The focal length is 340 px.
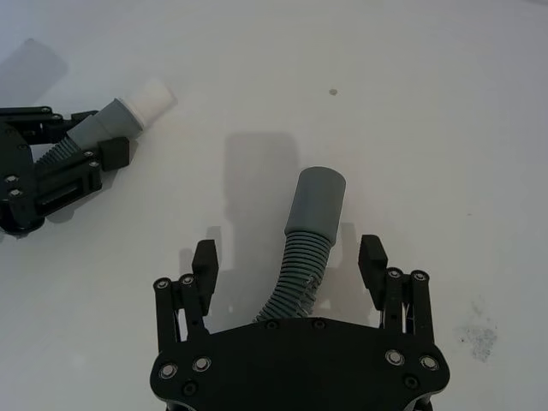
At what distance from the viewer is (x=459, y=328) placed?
6.15 inches

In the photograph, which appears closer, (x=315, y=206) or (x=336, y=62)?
(x=315, y=206)

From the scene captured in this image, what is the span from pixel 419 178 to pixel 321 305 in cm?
8.8

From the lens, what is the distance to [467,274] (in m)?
0.165

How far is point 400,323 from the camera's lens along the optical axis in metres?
0.128

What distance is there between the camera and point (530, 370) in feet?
0.488

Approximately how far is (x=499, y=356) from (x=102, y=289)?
194 millimetres

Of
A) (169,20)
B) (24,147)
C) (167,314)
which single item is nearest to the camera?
(167,314)

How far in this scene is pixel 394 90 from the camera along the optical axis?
207 mm

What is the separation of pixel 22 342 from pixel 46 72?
6.86 inches

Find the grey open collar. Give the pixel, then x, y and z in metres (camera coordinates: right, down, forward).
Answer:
(317,201), at (0.019, -0.002, 0.154)

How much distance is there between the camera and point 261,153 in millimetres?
196

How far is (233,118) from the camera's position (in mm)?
206

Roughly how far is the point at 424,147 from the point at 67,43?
0.826 feet

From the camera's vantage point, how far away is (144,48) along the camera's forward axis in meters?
0.231

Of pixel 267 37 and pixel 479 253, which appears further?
pixel 267 37

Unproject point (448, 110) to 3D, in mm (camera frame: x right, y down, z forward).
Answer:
(103, -57, 200)

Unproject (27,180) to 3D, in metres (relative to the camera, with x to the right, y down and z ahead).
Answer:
(-0.114, -0.011, 0.153)
